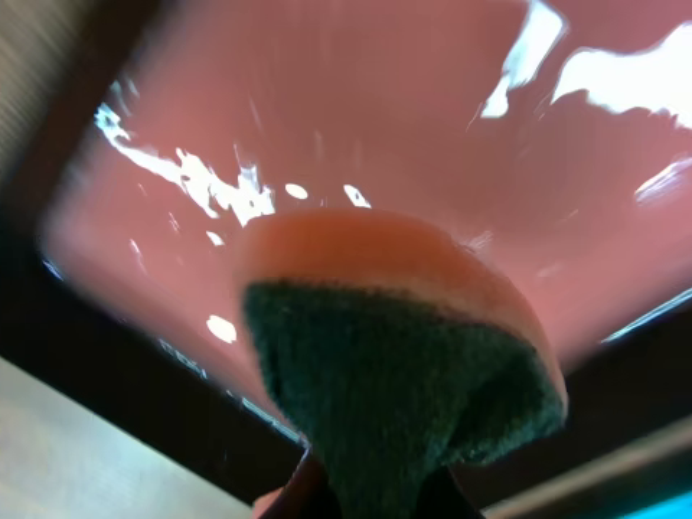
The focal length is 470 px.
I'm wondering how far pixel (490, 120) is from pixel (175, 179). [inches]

The actual distance between pixel (175, 179) and pixel (490, 120) is close to 4.0 inches.

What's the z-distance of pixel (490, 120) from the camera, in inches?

From the lens, pixel (490, 120) is about 5.1 inches away.

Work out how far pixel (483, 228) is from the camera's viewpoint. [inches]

From where the picture was taken, pixel (483, 228) is about 5.8 inches away.

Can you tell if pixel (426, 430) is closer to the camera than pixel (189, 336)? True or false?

True.

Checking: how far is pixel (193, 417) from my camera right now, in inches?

From the viewpoint of this photo, pixel (193, 417) is 7.6 inches away.

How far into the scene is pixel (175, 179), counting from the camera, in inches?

Pixel (175, 179) is at a depth of 6.1 inches.

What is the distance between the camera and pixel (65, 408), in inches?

From where the picture was taken, pixel (65, 408) is about 9.7 inches away.

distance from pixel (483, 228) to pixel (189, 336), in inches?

The direct distance between pixel (483, 228) and pixel (189, 336) works out to 4.8 inches.

